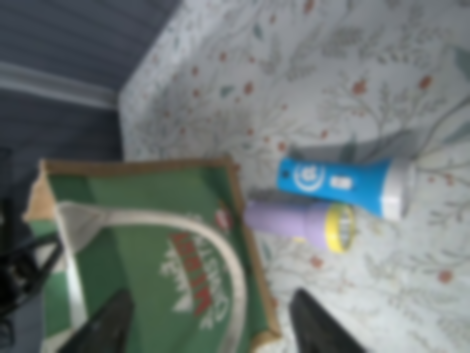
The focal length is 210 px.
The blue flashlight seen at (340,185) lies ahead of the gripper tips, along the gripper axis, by 10.6 cm.
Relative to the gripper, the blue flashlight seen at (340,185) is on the right.
